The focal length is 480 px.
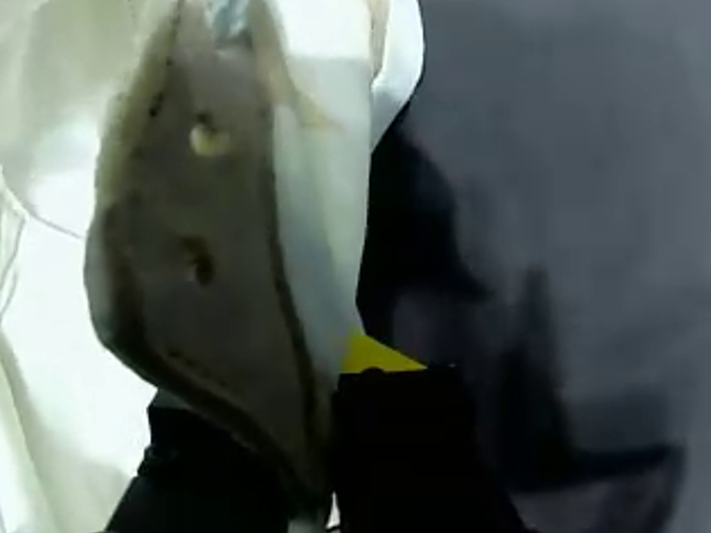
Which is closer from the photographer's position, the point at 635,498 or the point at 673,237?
the point at 673,237

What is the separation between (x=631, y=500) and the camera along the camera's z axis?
0.723 ft

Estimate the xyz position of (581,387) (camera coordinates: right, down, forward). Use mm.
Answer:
(108, 64, 208)

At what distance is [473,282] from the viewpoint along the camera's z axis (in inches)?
7.98

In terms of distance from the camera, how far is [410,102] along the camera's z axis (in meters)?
0.190

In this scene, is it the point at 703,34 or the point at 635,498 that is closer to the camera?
the point at 703,34

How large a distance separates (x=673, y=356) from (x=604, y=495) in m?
0.086

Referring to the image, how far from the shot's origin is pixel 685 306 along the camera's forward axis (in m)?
0.197

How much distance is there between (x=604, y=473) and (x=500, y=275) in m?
0.136

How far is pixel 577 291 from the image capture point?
20.0 centimetres

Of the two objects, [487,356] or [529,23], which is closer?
[529,23]

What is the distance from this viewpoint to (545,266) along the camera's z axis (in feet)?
0.652

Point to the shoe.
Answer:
[255,59]

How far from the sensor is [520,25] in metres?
0.179

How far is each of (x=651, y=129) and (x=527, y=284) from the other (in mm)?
91

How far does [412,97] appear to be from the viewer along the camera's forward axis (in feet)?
0.621

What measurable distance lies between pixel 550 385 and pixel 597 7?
0.571 ft

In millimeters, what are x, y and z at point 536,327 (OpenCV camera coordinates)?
(81, 30, 204)
